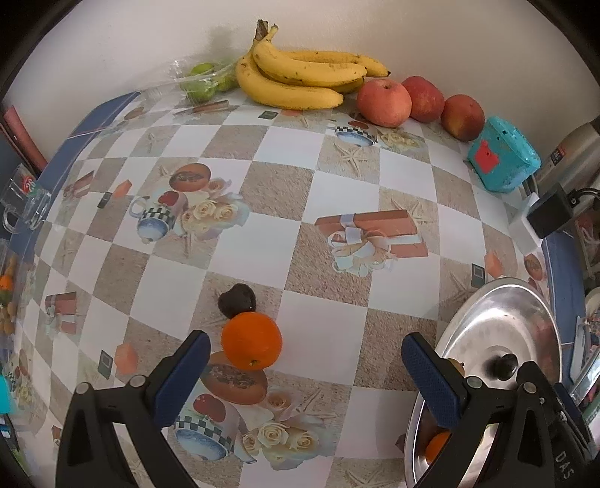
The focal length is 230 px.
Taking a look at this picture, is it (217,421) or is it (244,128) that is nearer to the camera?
(217,421)

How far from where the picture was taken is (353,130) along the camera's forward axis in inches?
9.61

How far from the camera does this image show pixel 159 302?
168 mm

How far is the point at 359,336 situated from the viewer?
0.539ft

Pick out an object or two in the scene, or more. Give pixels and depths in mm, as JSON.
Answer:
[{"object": "orange", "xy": [251, 341], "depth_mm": 129}, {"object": "checked tablecloth", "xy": [338, 180], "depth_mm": 213}, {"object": "dark plum", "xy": [237, 300], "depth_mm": 152}, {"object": "steel bowl", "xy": [488, 319], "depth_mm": 164}]

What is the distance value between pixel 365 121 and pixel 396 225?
0.164 m

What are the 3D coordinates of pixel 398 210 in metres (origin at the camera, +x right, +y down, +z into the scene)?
(0.090, -0.051, 0.204)

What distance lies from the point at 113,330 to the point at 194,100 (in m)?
0.346

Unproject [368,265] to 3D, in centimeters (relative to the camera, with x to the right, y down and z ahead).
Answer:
(5.3, 0.1, 18.4)

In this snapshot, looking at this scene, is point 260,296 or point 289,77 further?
point 289,77

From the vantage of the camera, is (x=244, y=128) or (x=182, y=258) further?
(x=244, y=128)

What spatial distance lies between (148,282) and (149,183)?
0.125 metres

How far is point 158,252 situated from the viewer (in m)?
0.184

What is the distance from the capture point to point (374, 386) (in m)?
0.151

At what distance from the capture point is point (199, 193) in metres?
0.207

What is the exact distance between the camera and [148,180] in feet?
0.703

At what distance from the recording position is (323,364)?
0.514ft

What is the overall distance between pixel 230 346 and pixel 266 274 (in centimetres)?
6.7
